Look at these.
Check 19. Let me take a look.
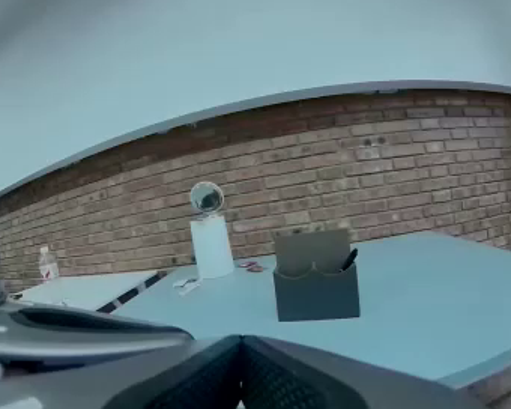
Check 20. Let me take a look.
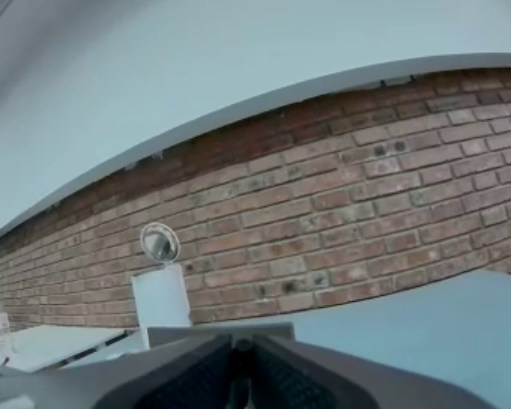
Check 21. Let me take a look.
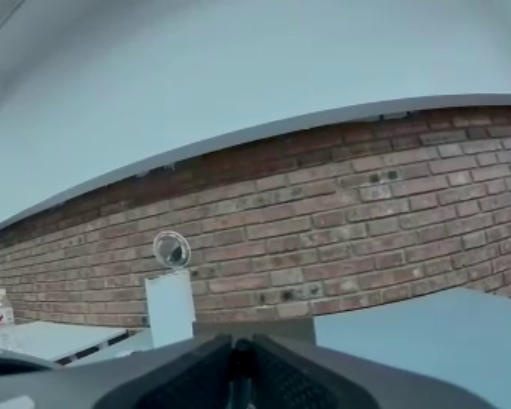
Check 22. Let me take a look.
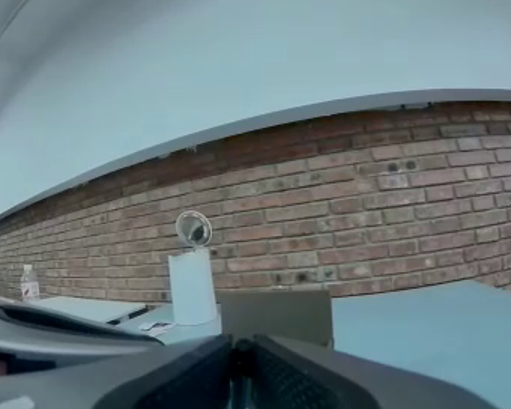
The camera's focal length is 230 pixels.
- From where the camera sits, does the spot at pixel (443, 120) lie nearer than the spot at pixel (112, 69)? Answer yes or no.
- Yes
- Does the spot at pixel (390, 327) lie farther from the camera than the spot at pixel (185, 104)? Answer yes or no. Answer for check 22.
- No
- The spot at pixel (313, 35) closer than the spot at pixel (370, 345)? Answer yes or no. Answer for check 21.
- No
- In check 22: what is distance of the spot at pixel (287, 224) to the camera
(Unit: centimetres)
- 80.3 centimetres
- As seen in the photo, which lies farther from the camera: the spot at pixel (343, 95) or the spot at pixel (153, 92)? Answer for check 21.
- The spot at pixel (153, 92)
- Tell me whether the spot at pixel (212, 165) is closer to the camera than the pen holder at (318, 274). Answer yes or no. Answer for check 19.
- No
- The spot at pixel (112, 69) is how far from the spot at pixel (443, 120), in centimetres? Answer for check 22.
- 150.1 centimetres
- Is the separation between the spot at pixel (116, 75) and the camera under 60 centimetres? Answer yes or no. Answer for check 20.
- No
